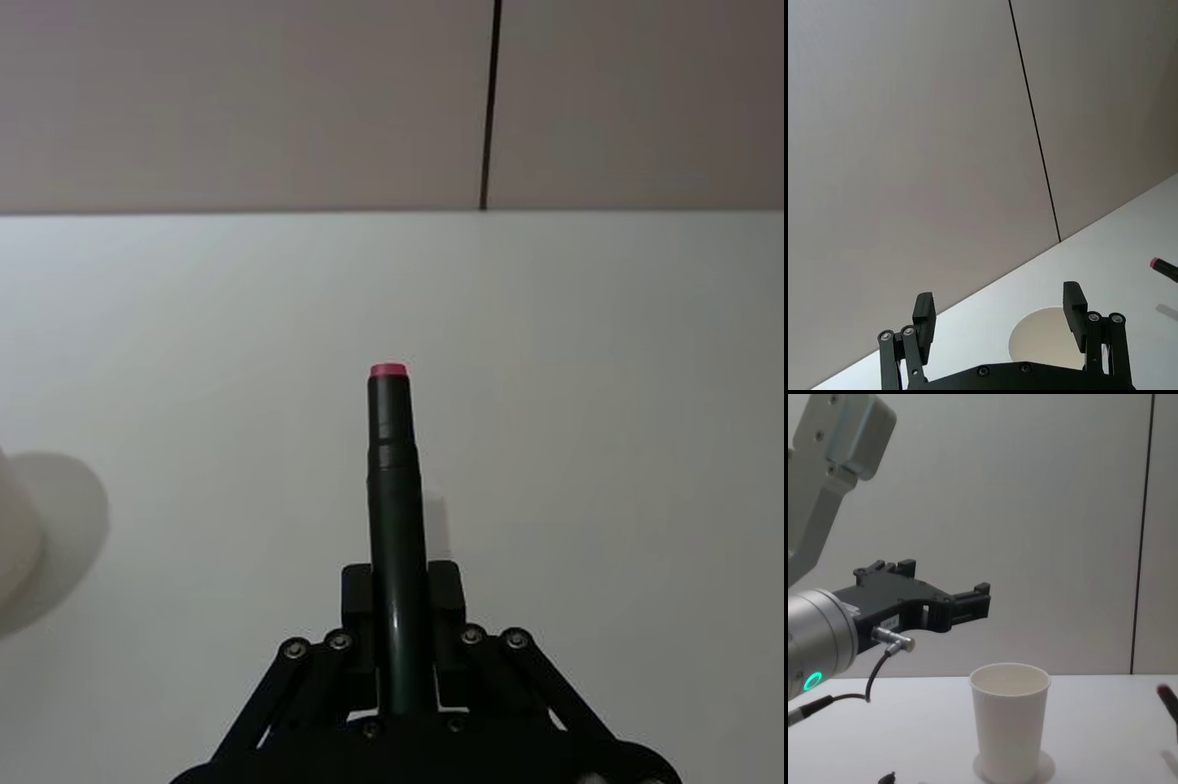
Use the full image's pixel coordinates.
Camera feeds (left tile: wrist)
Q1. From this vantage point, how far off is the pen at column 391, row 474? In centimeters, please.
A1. 17.0 cm

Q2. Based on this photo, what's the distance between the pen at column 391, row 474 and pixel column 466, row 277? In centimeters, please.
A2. 27.5 cm

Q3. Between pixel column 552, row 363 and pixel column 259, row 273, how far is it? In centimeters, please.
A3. 19.5 cm

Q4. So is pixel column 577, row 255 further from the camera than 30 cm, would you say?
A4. yes

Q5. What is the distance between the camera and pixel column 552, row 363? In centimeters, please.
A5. 38.5 cm

